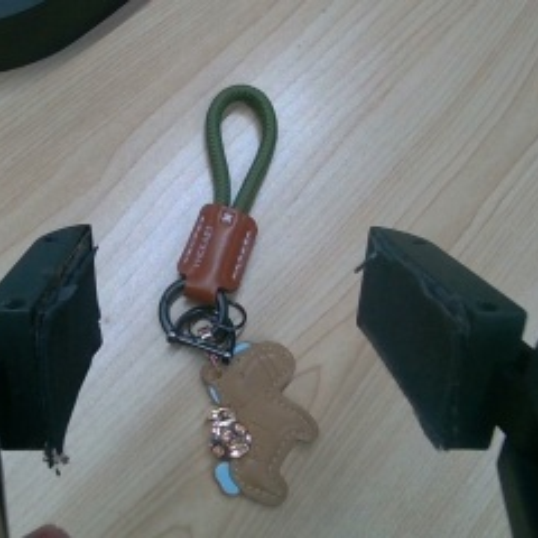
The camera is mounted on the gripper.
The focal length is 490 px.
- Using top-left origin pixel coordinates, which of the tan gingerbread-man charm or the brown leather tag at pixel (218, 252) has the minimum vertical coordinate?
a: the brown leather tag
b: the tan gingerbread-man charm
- a: the brown leather tag
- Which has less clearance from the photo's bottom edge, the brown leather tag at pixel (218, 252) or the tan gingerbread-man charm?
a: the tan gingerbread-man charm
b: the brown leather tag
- a: the tan gingerbread-man charm
